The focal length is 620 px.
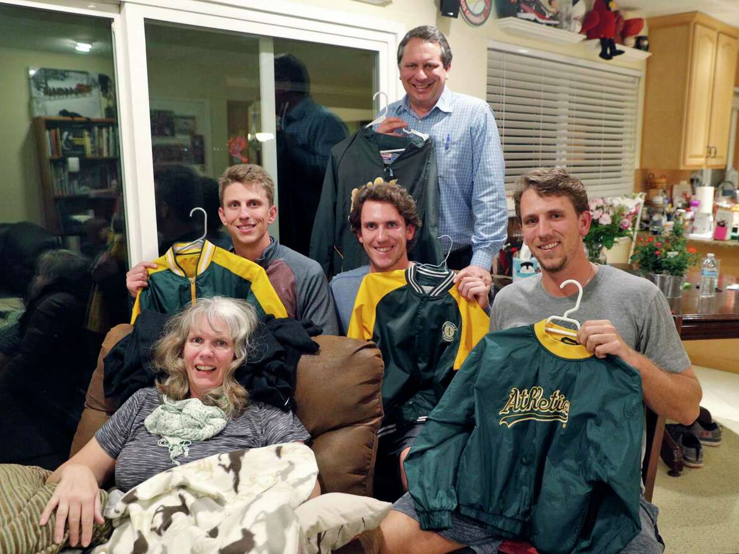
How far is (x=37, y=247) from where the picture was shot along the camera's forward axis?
2.29 meters

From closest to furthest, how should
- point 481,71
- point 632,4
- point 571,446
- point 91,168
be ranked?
point 571,446 → point 91,168 → point 481,71 → point 632,4

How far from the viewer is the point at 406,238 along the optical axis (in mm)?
2210

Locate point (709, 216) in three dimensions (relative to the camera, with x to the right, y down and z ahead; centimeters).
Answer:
(269, -48, 487)

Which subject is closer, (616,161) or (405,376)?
(405,376)

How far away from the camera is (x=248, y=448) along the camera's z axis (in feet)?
5.54

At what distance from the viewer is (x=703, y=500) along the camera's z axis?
278 centimetres

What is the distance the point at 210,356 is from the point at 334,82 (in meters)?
1.82

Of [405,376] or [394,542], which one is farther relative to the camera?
[405,376]

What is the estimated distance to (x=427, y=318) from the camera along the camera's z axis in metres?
2.03

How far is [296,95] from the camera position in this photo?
2.93m

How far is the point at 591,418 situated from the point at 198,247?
137 centimetres

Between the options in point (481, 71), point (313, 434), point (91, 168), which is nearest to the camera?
point (313, 434)

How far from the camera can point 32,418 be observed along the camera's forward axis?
7.74 feet

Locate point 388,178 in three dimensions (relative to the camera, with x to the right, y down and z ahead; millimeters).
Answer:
(79, -409, 2552)

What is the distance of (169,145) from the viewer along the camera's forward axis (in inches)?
99.7

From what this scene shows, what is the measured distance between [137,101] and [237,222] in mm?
680

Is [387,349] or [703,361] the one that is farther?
[703,361]

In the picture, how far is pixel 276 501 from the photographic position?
1297 millimetres

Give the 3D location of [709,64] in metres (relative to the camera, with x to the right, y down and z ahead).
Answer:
(2.83, -1.77, 5.12)

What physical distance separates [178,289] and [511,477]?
1244 mm

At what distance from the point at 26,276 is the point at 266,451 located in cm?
130

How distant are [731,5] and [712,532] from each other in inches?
157
